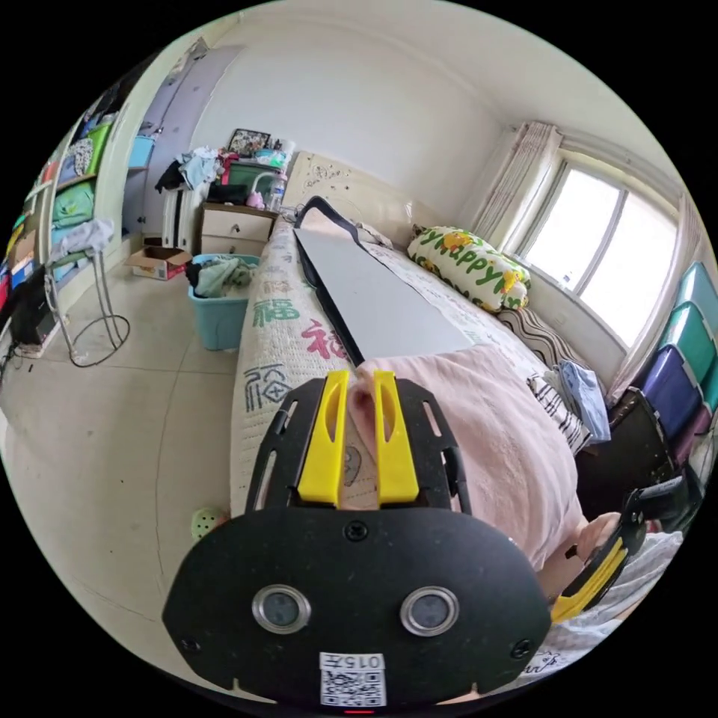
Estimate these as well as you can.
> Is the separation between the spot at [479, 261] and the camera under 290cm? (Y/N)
Y
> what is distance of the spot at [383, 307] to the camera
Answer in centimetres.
50.4cm
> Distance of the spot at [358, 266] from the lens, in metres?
0.766m
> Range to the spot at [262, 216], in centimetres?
113.3cm
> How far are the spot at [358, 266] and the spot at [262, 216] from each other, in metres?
0.997m
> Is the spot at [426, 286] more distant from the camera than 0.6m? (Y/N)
Y
